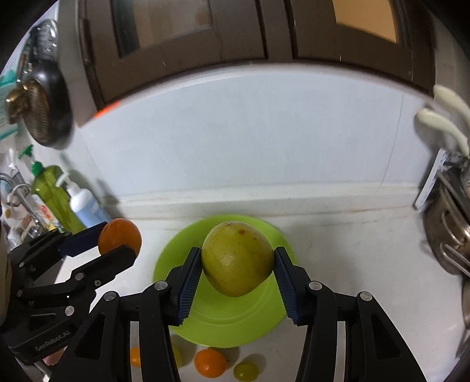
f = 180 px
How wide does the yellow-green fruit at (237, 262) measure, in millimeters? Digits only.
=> 45
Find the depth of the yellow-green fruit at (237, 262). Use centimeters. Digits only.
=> 9.7
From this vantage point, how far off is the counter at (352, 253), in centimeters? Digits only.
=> 25.3
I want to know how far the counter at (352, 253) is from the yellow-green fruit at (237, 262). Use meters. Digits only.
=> 0.254
